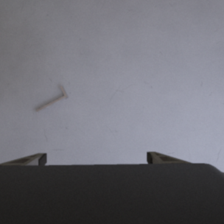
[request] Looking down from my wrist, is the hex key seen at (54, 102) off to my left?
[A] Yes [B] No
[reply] [A] Yes
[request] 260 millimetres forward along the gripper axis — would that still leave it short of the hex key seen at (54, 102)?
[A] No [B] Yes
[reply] [A] No
